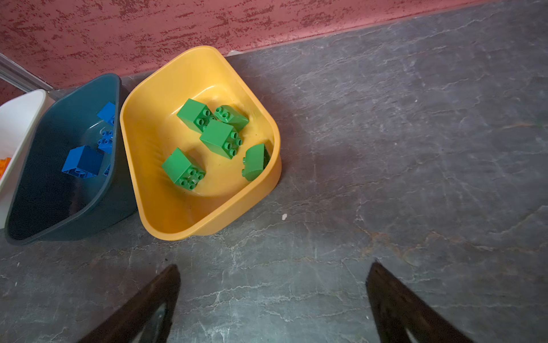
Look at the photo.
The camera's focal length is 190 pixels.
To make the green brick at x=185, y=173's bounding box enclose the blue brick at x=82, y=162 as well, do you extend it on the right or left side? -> left
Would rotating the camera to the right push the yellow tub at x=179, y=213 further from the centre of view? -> yes
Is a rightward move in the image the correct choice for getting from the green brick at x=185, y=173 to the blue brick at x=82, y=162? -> no
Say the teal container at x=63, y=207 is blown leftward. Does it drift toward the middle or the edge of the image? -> the edge
